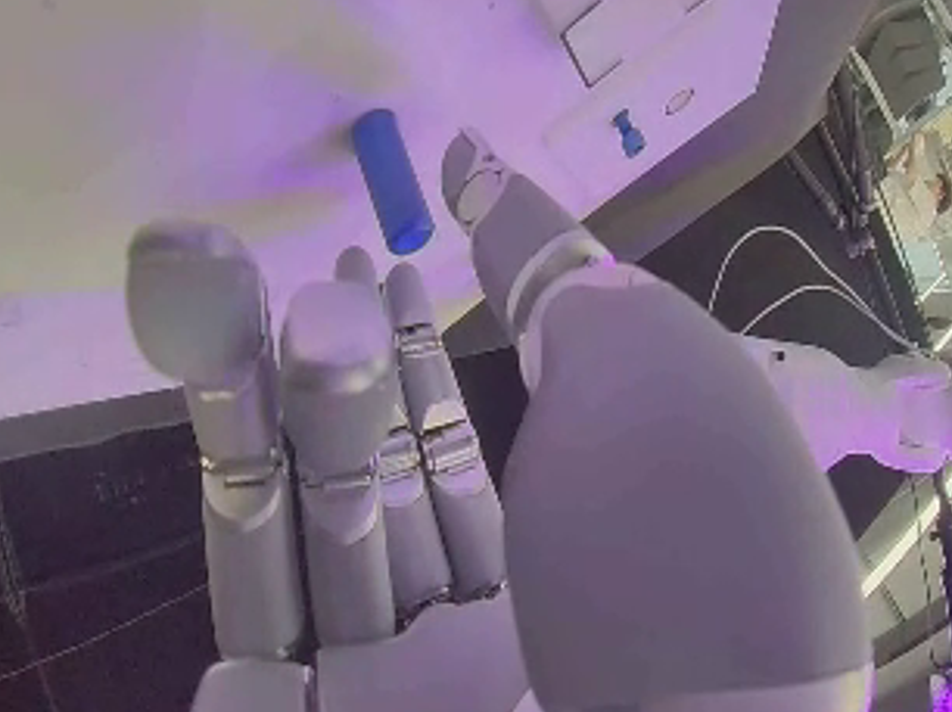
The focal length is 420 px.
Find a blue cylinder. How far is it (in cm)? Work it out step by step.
Pixel: (390, 175)
Endpoints: (369, 112), (415, 250)
Size in the image = sqrt((415 - 369)**2 + (250 - 112)**2) = 145 px
Physical size ~ 4.3 cm
Distance = focal length * physical size / size in the image = 420 * 4.3 / 145 = 12.5 cm
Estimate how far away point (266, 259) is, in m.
0.167
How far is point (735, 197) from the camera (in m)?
0.720
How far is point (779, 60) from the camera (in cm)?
28.3
